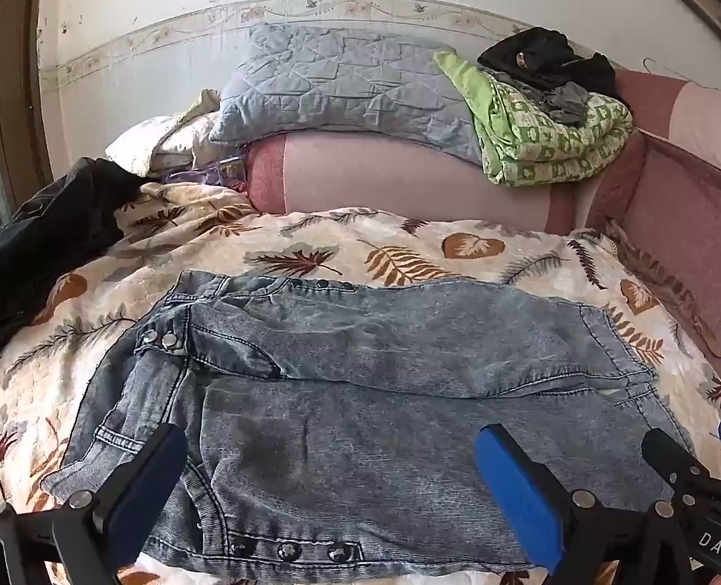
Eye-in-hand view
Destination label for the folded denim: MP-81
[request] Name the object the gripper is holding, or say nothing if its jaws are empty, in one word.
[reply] Nothing
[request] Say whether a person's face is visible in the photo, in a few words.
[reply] No, no face is visible.
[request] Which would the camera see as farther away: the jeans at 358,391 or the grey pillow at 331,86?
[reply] grey pillow
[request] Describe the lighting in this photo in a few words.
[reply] Fairly bright indoor light
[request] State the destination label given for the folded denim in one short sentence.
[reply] The destination label is MP-81.
